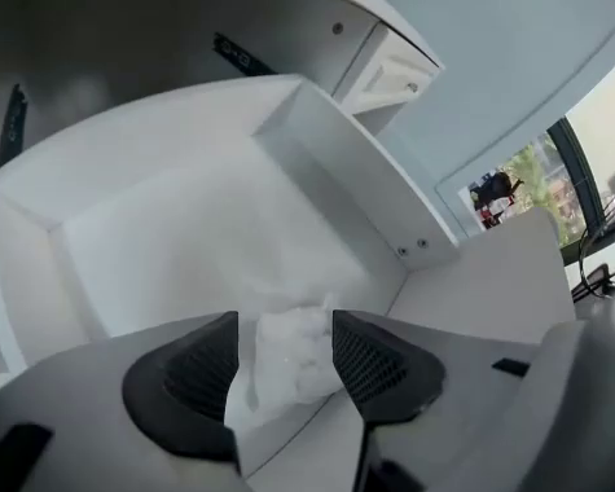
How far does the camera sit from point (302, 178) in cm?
24.9

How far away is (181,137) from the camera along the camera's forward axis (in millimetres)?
161

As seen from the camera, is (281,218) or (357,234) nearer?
(281,218)

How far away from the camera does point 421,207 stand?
0.211 metres

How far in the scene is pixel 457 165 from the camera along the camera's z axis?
113.9 cm

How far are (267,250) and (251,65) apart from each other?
0.322m

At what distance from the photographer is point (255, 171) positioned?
0.226 m

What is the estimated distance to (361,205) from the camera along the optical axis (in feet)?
0.876

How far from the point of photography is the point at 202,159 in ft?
0.659

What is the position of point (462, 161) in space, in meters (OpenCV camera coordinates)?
(1.096, -0.542, 1.101)

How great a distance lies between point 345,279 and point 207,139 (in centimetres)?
23.3

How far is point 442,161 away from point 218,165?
153.4 centimetres

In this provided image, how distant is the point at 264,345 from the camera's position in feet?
0.560

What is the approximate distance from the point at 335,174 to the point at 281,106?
4.83 inches

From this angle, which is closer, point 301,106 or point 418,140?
point 301,106

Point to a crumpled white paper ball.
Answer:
[290,367]

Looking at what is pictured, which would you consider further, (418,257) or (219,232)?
(418,257)

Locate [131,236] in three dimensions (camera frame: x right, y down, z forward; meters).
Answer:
(-0.174, -0.004, 0.151)
